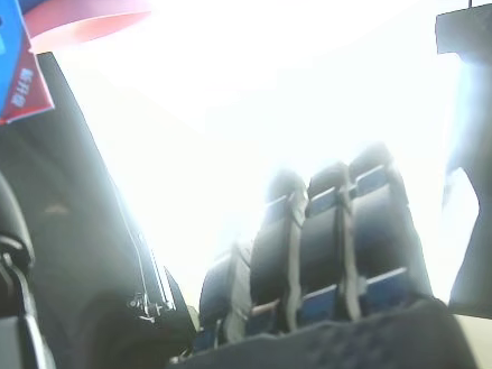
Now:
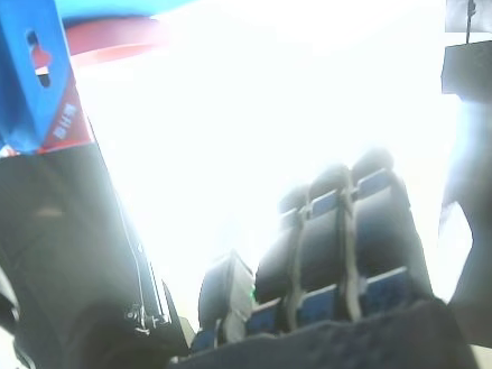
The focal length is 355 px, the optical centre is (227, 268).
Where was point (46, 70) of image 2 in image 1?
out of view
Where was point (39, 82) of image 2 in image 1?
out of view
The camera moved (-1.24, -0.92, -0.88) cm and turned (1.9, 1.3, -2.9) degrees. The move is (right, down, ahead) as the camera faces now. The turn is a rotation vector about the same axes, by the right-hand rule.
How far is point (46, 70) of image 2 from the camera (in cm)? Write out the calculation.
Match in image 1: out of view, so can't triangulate
Depth ≈ 13.9 cm
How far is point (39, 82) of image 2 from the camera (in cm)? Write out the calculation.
Match in image 1: out of view, so can't triangulate
Depth ≈ 13.9 cm
